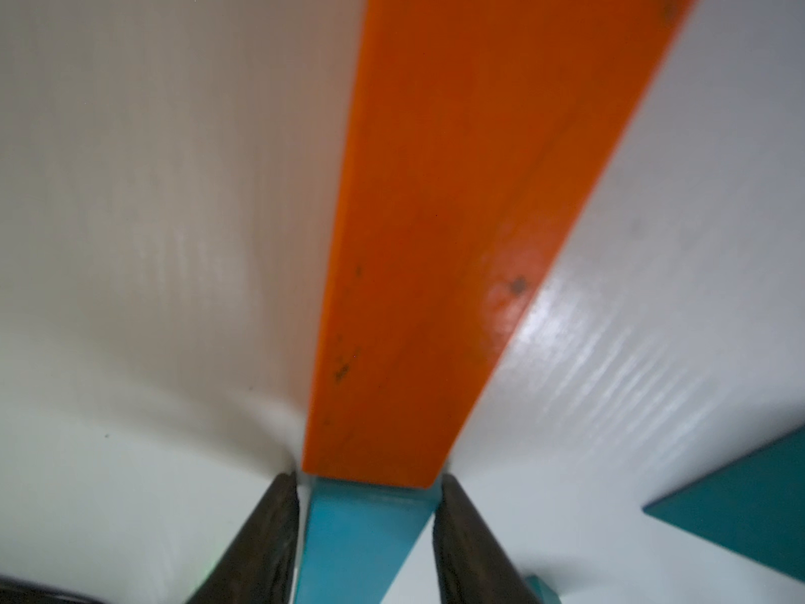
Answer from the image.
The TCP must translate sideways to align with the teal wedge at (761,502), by 9.8 cm to the right.
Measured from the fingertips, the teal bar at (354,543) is 1.2 cm away.
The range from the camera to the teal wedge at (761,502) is 8.3 cm.
